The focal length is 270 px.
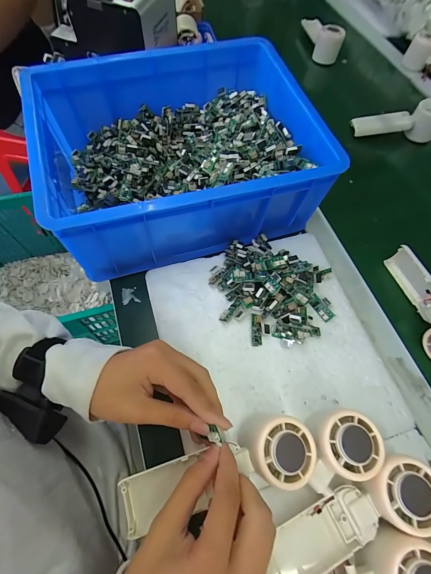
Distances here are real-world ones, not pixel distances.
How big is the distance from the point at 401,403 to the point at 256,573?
23.3 cm

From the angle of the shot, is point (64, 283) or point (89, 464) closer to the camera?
point (89, 464)

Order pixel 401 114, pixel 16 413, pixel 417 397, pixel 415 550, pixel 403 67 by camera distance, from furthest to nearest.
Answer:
pixel 403 67 → pixel 401 114 → pixel 417 397 → pixel 16 413 → pixel 415 550

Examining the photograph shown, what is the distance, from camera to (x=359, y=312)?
1.205 ft

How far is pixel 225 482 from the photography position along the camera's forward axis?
0.20 metres

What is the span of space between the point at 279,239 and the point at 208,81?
0.850ft

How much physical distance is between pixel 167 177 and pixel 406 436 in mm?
428

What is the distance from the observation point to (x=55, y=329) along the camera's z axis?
297 millimetres

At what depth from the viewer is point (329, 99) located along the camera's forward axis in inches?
27.78

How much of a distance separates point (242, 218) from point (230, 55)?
0.804 ft

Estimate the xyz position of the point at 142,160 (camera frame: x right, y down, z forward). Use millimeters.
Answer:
(-98, -170, 370)

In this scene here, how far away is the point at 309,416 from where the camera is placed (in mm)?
301

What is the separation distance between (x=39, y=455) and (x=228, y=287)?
257 mm

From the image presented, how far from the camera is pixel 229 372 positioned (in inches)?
12.50

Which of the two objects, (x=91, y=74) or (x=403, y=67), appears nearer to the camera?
(x=91, y=74)

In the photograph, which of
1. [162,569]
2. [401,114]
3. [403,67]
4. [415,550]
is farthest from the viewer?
[403,67]

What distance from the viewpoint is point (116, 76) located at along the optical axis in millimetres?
366

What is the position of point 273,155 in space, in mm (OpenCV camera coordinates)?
(74, -168, 351)

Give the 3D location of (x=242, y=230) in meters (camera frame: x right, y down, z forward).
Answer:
(0.037, -0.079, 0.381)

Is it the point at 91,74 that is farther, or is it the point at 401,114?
the point at 401,114

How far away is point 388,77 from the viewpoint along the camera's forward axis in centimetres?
68.5

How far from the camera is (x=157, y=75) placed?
38.2cm

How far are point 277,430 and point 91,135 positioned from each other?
0.47m
